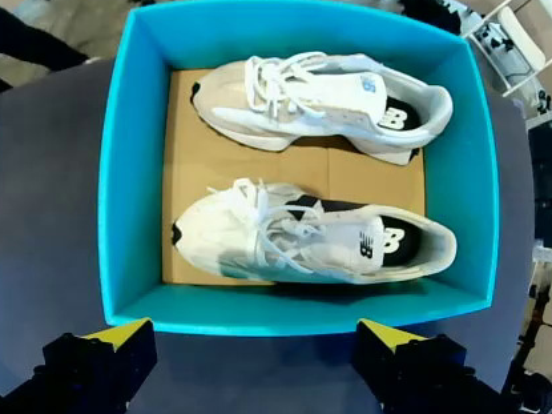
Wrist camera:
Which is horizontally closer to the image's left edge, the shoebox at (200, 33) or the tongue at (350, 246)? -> the shoebox
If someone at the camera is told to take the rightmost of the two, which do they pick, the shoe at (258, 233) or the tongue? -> the tongue
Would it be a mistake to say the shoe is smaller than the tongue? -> yes
